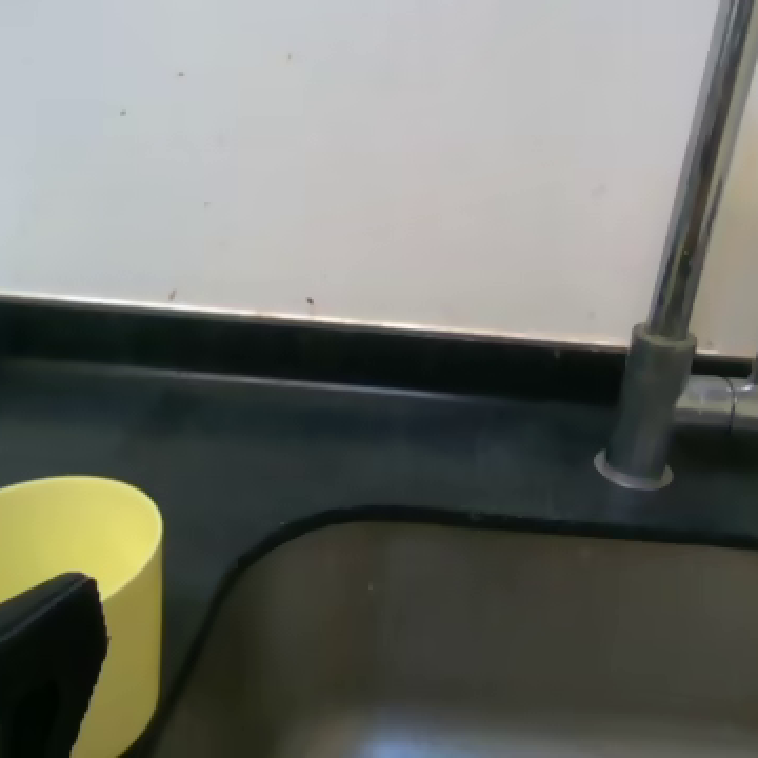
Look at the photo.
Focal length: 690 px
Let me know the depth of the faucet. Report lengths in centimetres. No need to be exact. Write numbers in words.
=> Thirty-eight centimetres
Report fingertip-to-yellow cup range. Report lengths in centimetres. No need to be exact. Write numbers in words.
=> Twenty-two centimetres
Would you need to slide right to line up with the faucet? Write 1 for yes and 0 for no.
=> 1
